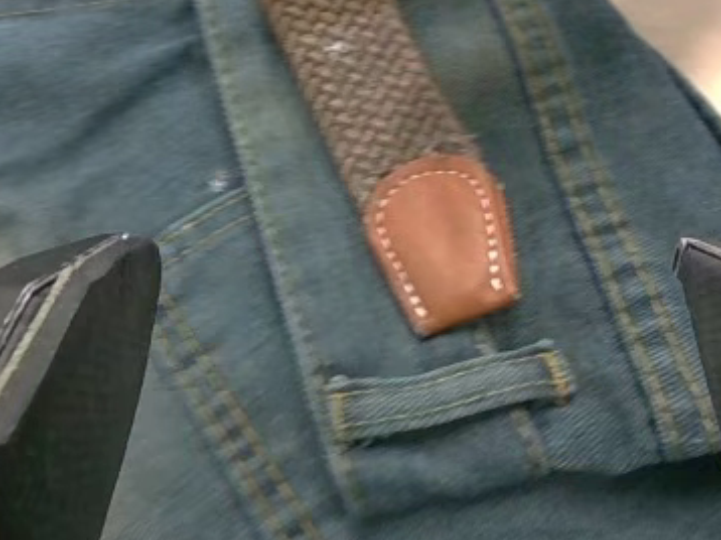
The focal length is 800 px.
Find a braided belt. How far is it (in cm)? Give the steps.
Position in the image: (339, 27)
Edges: (306, 98), (414, 44)
Apparent span = sqrt((414 - 306)^2 + (98 - 44)^2) = 121 px
Actual span: about 2.9 cm
Distance = focal length * actual span / apparent span = 800 * 2.9 / 121 = 19.2 cm
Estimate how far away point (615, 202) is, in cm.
18.1
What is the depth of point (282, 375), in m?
0.171
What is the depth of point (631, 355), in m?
0.165
